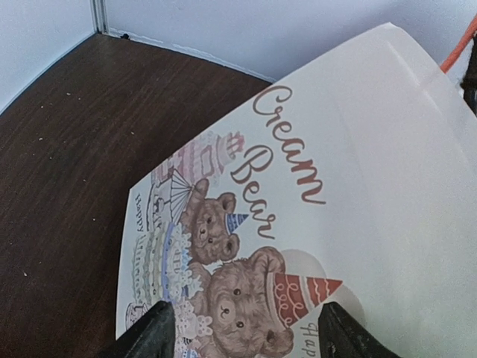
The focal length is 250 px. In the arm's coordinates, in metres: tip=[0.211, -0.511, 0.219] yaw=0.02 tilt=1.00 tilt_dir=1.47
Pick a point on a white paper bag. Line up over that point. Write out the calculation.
White paper bag: at (292, 245)
Spot straight below the gripper: (238, 318)
Offset right in the picture: about 0.023 m
Offset up in the picture: about 0.034 m
Picture right, in the arm's axes = (cos(yaw), sin(yaw)) = (cos(0.02), sin(0.02)) = (1.000, 0.020)
Picture up, in the arm's axes = (-sin(yaw), cos(yaw)) = (-0.020, 1.000)
Move = offset right * picture right + offset up * picture up = 0.023 * (1.000, 0.020) + 0.034 * (-0.020, 1.000) = (0.022, 0.034) m
Goal = tip + move = (0.211, -0.511) + (0.022, 0.034) = (0.233, -0.477) m
Length of the move = sqrt(0.022^2 + 0.034^2) = 0.040 m
Already lined up (within 0.02 m)? 0.040 >= 0.02, so no
